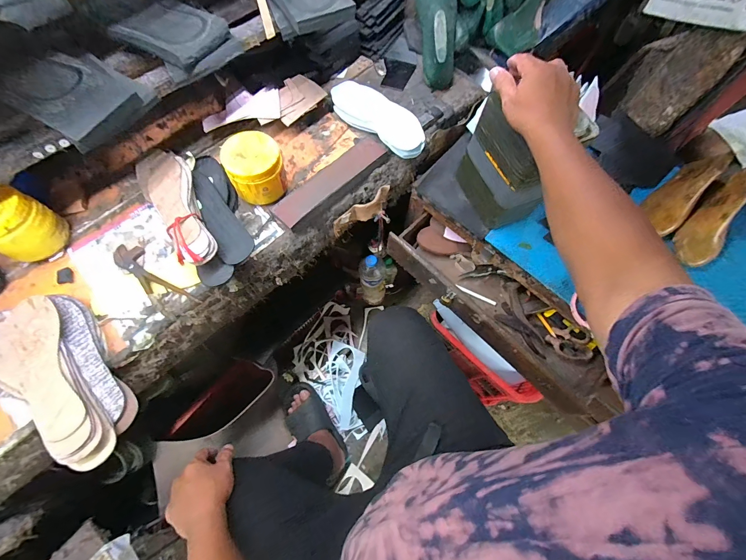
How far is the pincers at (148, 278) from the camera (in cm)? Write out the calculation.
Edges: (134, 246), (199, 304)
Real span ≈ 14.6 cm
Span in pixels = sqrt((199 - 134)^2 + (304 - 246)^2) = 87 px
Focal length ≈ 320 px
Distance from the camera = focal length * real span / span in pixels = 320 * 14.6 / 87 = 53.7 cm
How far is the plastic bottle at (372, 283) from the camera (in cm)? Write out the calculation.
Edges: (371, 254), (376, 305)
Real span ≈ 15.5 cm
Span in pixels = sqrt((376 - 371)^2 + (305 - 254)^2) = 51 px
Distance from the camera = focal length * real span / span in pixels = 320 * 15.5 / 51 = 97.3 cm
